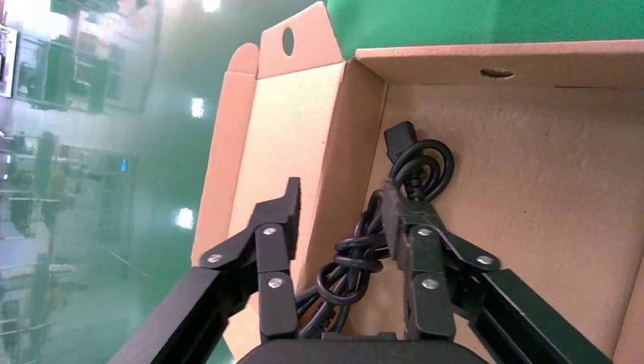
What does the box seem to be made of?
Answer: It seems to be made of brown cardboard.
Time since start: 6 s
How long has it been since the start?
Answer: 6 seconds
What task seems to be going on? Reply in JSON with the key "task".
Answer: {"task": "picking up or placing a bundled black cable in a box"}
Can you tell how far the box floor @ column 531, row 189 is from the camera?
Answer: 19.7 centimetres.
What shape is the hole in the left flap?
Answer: An oval
